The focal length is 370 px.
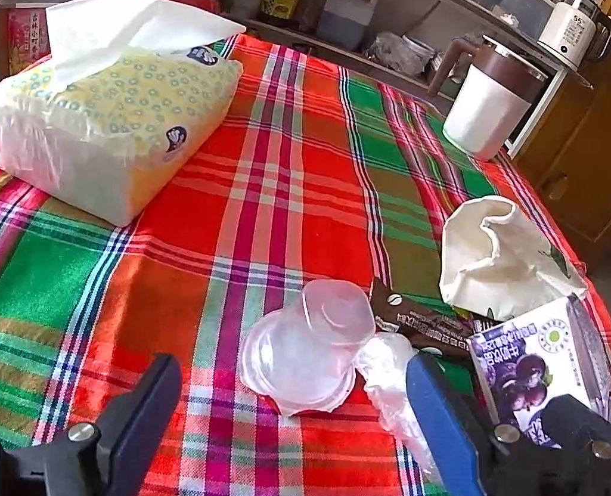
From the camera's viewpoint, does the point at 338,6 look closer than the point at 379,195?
No

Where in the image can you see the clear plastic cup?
(306, 354)

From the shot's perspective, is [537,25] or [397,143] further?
[537,25]

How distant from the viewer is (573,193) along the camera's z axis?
116.8 cm

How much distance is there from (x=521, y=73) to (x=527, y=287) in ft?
0.914

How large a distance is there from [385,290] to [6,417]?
17.2 cm

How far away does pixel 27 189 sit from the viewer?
0.489 feet

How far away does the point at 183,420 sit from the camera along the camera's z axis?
11.2cm

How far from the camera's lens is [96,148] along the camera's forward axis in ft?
0.423

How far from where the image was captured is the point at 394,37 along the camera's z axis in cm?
105.6

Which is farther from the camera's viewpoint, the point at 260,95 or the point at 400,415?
the point at 260,95

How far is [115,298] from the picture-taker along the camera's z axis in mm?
131

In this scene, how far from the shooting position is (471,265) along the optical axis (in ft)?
0.550

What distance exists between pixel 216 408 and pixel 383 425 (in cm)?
6.6

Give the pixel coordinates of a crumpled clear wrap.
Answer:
[387, 381]

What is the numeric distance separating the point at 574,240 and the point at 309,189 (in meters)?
1.611

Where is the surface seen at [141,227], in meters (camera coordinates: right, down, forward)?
(-0.077, -0.010, 0.161)

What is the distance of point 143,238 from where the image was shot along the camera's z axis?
0.516 ft

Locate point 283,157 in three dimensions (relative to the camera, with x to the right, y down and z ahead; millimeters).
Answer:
(-15, -61, 243)
